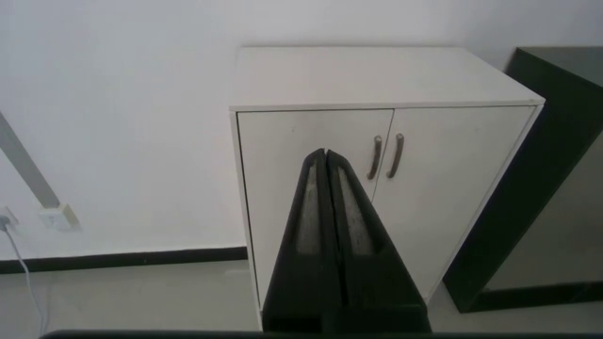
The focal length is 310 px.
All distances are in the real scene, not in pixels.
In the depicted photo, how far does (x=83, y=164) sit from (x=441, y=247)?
0.799 metres

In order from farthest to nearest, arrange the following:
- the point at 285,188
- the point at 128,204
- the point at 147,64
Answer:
the point at 128,204
the point at 147,64
the point at 285,188

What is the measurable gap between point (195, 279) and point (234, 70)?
0.624 meters

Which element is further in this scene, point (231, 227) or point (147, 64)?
point (231, 227)

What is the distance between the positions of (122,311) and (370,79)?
2.865 feet

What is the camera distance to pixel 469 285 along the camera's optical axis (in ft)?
2.632

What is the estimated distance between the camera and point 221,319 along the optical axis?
0.836 meters

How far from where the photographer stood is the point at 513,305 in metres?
0.901

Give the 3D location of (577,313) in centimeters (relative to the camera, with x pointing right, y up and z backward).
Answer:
(80.9, -41.2, -90.7)

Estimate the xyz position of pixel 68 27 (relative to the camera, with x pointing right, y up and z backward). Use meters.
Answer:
(-0.393, 0.245, -0.519)

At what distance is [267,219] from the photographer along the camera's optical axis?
504 millimetres

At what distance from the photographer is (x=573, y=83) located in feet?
1.691

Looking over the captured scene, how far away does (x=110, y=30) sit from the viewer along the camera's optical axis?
1.735 ft

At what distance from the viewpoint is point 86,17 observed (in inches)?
20.20

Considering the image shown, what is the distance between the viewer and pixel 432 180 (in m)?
0.504

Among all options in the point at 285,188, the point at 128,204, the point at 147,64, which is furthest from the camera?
the point at 128,204

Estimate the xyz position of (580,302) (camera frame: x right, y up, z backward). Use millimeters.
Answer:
(839, -390, -927)

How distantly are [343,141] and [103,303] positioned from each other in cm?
84.3

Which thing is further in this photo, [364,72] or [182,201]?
[182,201]

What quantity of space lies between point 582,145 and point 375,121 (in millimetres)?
372

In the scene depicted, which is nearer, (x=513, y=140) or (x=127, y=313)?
(x=513, y=140)

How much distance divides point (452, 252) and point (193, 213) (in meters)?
0.633

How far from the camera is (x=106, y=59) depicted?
557 millimetres
